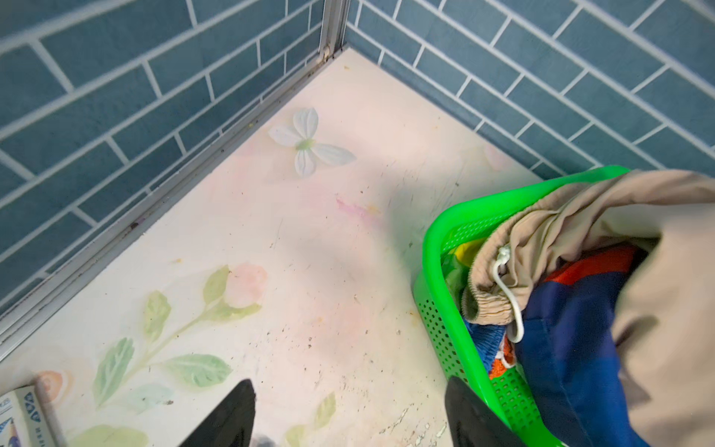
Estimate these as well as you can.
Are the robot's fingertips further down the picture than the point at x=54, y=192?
Yes.
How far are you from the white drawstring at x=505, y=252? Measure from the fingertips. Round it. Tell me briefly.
About 24 cm straight-line.
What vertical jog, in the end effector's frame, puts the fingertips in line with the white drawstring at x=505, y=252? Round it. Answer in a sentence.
Move 4 cm down.
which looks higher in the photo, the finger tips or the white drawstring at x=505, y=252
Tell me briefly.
The white drawstring at x=505, y=252 is higher in the photo.
